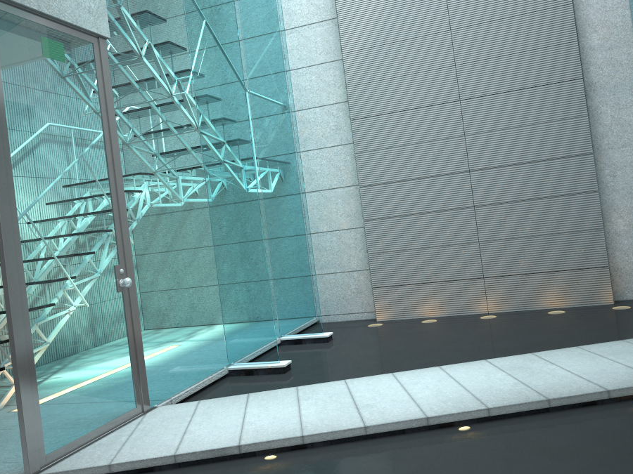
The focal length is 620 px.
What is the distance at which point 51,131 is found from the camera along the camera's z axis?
2933mm

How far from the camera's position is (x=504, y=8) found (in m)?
5.20

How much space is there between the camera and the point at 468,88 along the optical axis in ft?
17.5

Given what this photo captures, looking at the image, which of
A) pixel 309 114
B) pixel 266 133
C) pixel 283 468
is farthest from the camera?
pixel 309 114

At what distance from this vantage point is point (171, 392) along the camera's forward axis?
143 inches

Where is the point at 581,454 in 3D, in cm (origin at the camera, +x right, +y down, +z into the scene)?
(95, 78, 227)

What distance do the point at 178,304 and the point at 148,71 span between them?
4.69 feet

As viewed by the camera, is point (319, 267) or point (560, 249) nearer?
point (560, 249)

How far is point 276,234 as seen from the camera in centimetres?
516

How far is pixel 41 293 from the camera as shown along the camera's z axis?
277 cm

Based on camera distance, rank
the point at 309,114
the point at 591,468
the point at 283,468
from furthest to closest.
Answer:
the point at 309,114 → the point at 283,468 → the point at 591,468

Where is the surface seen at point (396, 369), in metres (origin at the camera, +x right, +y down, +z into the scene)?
(0.49, 0.81, 3.86)

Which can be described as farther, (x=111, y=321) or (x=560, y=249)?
(x=560, y=249)

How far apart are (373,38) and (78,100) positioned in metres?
3.20

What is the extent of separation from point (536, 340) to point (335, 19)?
3.49 meters

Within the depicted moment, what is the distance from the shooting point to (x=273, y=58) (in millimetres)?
5080

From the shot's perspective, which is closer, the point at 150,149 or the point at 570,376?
the point at 570,376

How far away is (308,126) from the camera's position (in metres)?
6.02

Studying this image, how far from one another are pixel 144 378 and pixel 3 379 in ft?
7.07

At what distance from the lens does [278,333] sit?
518 centimetres

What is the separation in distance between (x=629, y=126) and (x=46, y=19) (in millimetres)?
4456

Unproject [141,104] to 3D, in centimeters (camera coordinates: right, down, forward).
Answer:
(-104, -78, 365)

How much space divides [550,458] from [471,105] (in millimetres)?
3664
